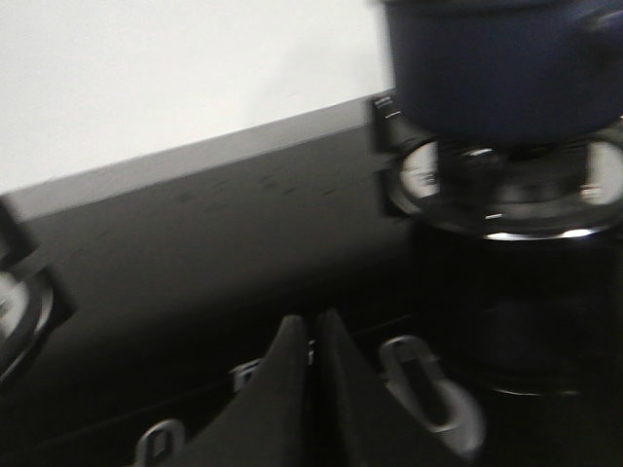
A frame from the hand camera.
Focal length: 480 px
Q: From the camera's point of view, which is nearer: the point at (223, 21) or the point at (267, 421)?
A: point at (267, 421)
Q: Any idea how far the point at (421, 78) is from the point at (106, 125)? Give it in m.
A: 0.367
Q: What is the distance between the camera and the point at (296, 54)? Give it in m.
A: 0.549
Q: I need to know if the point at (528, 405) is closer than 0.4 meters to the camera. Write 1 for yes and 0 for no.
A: 1
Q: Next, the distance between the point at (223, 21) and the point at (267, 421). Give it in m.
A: 0.510
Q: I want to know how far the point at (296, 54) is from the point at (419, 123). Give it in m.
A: 0.275
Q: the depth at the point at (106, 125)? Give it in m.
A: 0.520
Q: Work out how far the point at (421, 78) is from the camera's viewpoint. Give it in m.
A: 0.294
